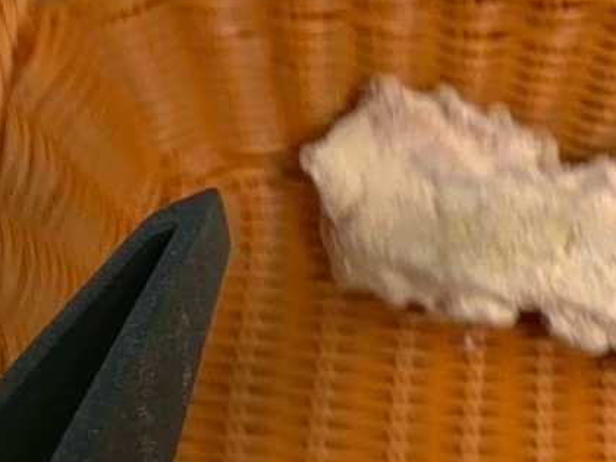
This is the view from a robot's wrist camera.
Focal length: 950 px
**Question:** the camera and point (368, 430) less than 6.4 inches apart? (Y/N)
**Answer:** N

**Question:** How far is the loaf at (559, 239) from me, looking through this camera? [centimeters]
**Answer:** That's 26.5 centimeters.

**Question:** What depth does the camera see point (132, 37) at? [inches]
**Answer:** The depth is 11.0 inches.

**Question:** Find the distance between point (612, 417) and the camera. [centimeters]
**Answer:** About 29.4 centimeters.

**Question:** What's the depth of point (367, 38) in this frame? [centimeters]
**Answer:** 28.1 centimeters.

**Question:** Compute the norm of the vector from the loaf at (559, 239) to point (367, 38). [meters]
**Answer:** Close to 0.081 meters.

